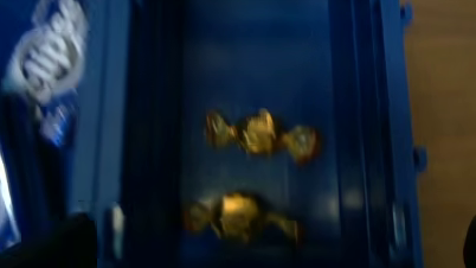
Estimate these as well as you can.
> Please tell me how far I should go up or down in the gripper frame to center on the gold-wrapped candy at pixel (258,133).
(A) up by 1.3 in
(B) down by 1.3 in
(B)
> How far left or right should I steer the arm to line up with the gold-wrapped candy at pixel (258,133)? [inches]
left by 0.6 in
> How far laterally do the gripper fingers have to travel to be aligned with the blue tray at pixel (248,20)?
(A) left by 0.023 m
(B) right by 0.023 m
(A)
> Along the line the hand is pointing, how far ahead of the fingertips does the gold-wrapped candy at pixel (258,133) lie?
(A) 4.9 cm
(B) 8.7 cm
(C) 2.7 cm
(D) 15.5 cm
(B)
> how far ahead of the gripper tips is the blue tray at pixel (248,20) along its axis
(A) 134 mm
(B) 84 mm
(A)
